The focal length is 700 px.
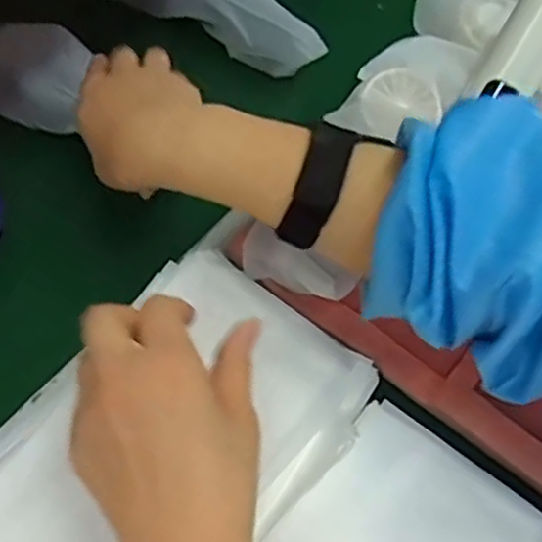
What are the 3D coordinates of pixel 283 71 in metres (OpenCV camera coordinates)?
(0.008, -0.157, 0.568)

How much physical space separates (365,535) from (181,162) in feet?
0.73

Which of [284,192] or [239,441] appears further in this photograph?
[284,192]

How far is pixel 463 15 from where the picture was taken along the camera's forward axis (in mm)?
520

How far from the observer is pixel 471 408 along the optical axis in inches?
16.80

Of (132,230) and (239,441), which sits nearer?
(239,441)

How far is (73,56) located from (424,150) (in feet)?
0.94

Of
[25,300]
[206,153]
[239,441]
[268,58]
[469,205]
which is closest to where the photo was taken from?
[239,441]

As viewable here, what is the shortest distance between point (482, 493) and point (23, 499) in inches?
9.64

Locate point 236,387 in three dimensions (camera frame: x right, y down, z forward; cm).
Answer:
(-1.6, 5.4, 32.0)

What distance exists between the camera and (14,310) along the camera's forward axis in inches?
19.54

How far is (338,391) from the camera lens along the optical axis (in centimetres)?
39.9

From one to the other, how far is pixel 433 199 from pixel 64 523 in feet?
0.77

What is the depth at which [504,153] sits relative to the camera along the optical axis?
1.065ft

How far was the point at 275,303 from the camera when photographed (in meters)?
0.43

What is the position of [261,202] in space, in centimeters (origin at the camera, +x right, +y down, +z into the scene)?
(-0.6, -3.7, 37.9)

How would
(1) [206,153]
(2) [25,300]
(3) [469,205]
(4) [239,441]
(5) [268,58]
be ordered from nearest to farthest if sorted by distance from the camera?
(4) [239,441] < (3) [469,205] < (1) [206,153] < (2) [25,300] < (5) [268,58]

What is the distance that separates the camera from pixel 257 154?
0.38 metres

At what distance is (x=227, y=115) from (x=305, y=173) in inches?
2.26

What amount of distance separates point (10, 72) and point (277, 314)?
25.2 cm

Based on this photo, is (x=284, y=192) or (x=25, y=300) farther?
(x=25, y=300)

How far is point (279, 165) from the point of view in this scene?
0.38m

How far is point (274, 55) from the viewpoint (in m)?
0.56
